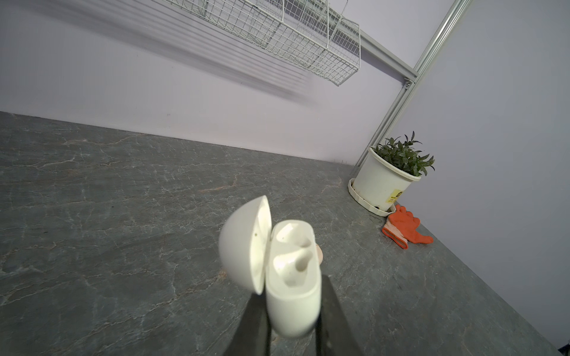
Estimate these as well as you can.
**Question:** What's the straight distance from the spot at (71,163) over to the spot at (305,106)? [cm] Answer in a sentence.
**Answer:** My estimate is 56.4 cm.

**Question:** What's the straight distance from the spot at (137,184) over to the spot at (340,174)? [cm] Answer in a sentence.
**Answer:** My estimate is 60.2 cm.

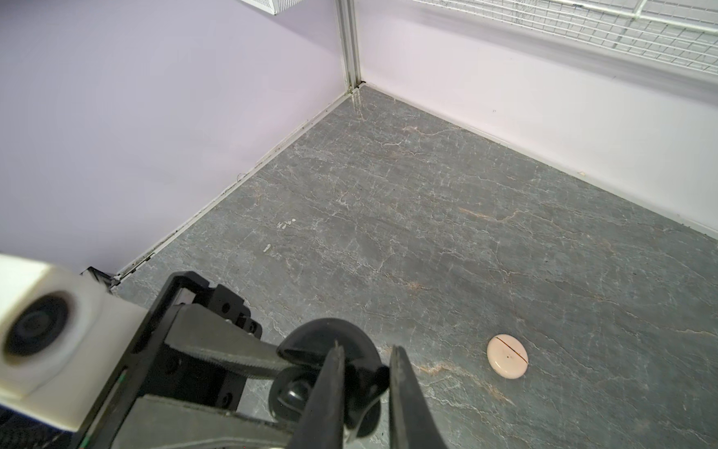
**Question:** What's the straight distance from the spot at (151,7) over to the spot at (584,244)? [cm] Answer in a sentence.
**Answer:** My estimate is 76.4 cm.

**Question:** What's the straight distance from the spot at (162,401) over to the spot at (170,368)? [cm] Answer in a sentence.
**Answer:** My estimate is 2.1 cm.

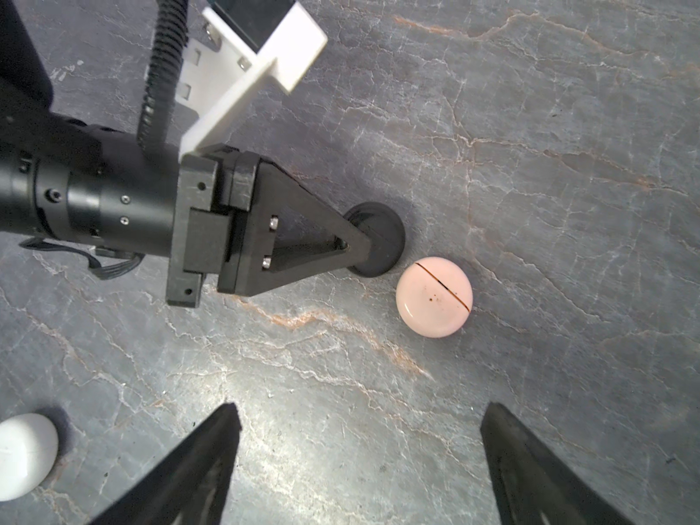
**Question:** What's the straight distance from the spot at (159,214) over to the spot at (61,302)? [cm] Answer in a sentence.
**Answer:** My estimate is 19.0 cm.

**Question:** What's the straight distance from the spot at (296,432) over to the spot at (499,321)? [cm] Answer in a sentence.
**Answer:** My estimate is 15.6 cm.

